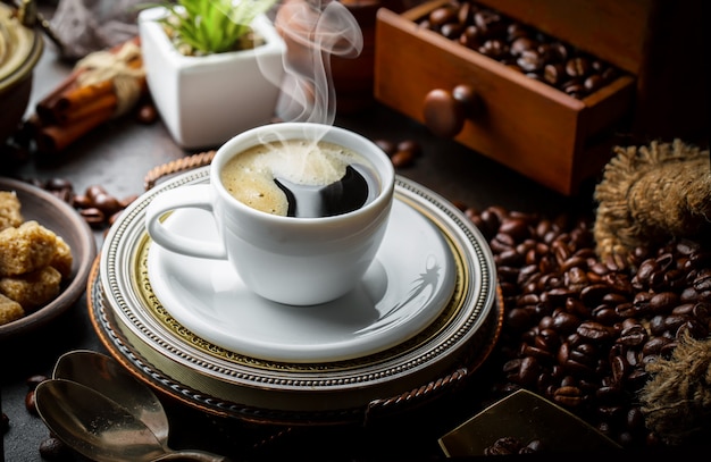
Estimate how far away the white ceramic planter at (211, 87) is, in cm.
74.5
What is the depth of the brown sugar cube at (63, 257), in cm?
61.5
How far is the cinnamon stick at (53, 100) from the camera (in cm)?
74.9
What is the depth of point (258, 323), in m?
0.563
